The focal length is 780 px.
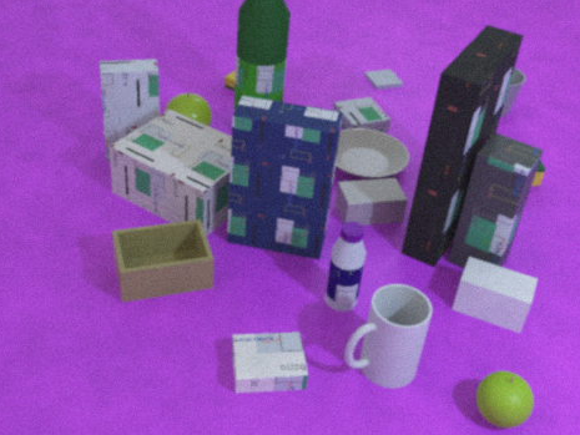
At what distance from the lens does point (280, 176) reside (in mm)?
1084

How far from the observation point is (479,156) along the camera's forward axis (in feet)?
3.479

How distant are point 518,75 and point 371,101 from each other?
307 mm

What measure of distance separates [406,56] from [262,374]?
98.3 centimetres

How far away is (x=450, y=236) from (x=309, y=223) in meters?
0.232

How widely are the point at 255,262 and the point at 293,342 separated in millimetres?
186

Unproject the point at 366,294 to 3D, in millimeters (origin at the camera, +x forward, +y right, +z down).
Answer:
(1116, 109, 110)

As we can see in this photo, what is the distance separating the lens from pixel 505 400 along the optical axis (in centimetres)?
91.9

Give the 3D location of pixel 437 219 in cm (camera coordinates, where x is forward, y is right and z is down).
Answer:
(112.3, 21.3, 0.3)

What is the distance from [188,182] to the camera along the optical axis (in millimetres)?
1137

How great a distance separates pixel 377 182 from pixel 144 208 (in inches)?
14.74

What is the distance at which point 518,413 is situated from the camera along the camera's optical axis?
3.015 ft

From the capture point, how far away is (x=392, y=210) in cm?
123.0

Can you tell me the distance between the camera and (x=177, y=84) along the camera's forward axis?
5.048 feet

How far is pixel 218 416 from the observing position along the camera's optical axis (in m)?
0.935

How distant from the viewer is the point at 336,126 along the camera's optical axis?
1.036 m

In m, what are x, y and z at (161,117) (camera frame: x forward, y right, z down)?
(1.268, -0.211, -0.164)
